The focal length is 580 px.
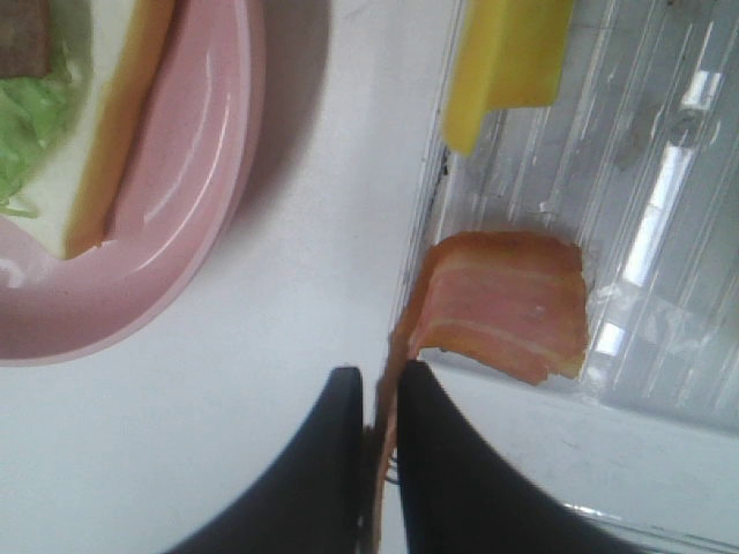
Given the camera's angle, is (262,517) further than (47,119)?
No

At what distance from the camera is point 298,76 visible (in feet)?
0.578

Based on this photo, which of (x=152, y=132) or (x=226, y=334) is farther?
(x=226, y=334)

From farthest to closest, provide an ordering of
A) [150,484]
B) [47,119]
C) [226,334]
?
1. [150,484]
2. [226,334]
3. [47,119]

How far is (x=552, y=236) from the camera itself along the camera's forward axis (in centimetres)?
17.9

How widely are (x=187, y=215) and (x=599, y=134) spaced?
0.128 m

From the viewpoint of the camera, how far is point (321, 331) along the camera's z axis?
207 mm

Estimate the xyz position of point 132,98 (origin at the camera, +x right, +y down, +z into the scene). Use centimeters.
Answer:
(-6.9, -4.6, 17.1)

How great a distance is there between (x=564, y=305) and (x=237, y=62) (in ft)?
0.392

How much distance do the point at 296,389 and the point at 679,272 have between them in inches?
5.35

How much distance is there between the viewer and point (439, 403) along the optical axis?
0.098 m

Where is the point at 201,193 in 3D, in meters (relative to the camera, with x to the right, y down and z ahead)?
(-0.053, -0.020, 0.181)

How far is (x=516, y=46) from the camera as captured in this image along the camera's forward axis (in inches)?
5.52

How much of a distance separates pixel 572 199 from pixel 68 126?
0.488ft

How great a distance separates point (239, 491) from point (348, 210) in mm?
132

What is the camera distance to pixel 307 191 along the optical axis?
0.619 feet

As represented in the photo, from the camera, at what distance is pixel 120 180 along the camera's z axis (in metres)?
0.190

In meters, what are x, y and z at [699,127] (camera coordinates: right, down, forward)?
(0.092, -0.036, 0.163)

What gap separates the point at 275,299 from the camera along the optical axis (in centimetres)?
20.5

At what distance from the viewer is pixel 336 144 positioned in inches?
7.16

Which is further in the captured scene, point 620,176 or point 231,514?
point 620,176

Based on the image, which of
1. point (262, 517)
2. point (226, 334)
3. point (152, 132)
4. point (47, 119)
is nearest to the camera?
point (262, 517)

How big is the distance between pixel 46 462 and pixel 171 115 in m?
0.169
